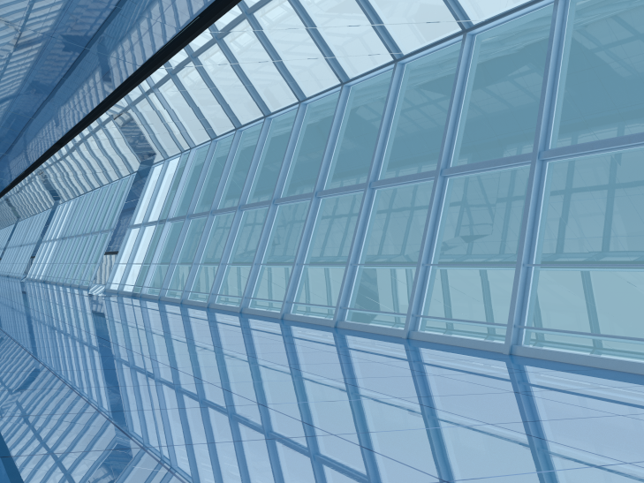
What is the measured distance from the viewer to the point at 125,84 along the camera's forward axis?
39.9ft

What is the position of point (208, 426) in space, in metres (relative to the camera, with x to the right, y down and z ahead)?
(-0.61, 0.94, 4.46)

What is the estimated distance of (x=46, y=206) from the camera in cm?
4682

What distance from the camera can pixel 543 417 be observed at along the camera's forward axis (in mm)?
5118

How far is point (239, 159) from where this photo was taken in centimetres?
3912

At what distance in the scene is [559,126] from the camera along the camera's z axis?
165 feet

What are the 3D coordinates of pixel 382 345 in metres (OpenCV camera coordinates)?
(0.71, 1.15, 9.65)

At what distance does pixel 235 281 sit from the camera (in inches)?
1391

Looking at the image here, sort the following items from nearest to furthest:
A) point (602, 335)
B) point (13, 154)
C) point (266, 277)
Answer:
point (602, 335) < point (13, 154) < point (266, 277)

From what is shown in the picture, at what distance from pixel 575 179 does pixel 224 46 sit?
44.2 metres

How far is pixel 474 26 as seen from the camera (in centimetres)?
1125

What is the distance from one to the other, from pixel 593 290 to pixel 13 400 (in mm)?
48788

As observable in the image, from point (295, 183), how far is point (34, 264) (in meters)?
14.5

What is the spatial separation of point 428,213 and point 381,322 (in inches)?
1148

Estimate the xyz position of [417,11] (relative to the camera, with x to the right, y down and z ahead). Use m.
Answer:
(1.30, -2.96, 9.63)

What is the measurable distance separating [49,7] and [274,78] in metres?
4.99

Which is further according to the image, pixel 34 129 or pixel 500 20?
pixel 34 129

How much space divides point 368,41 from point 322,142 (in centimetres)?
2887

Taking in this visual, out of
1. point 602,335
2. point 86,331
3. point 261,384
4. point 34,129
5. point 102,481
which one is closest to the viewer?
point 102,481

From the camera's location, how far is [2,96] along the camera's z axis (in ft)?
45.9

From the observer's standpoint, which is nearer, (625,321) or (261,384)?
(261,384)

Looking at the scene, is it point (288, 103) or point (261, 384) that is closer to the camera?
point (261, 384)

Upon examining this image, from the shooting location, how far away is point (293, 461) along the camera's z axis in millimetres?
3743
